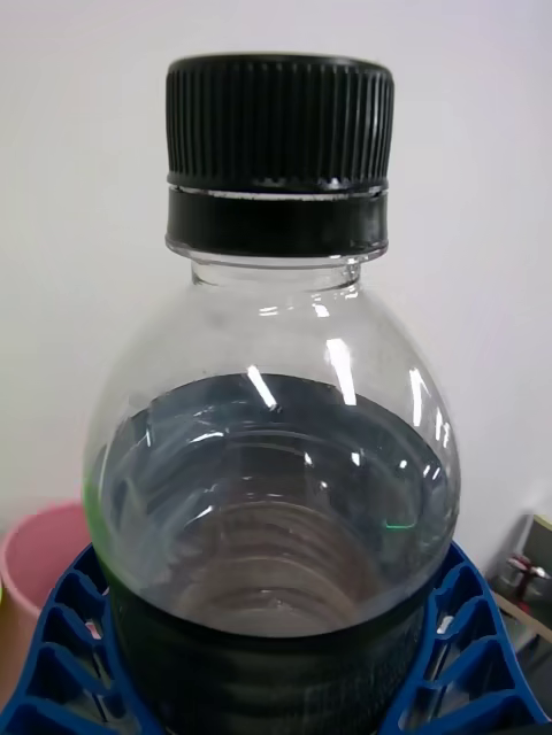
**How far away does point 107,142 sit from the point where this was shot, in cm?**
It's roughly 32.9 centimetres from the lens.

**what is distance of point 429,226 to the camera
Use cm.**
I'd estimate 57.6 centimetres.

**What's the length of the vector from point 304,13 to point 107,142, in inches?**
8.3 inches or so.

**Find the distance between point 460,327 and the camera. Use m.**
0.723 metres, roughly.

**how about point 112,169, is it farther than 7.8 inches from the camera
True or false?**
True

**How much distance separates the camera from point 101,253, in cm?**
Estimated at 35.1 centimetres.

